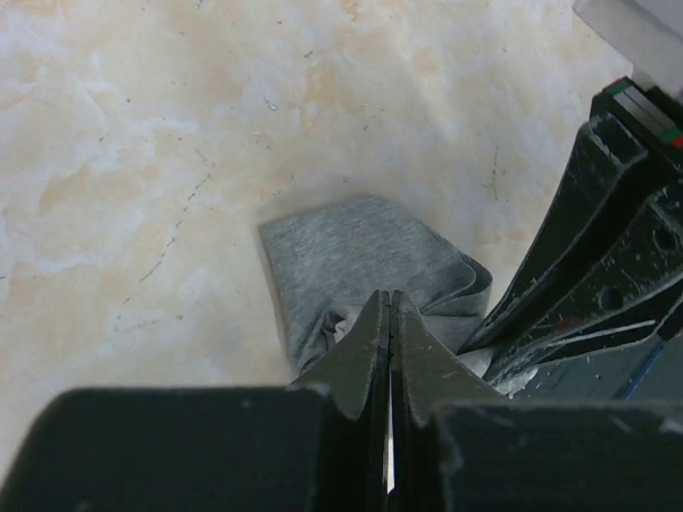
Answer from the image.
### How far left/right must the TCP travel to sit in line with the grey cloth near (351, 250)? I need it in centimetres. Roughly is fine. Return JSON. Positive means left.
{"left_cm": 2}

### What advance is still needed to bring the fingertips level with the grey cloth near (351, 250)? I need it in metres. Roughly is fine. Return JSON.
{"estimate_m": 0.06}

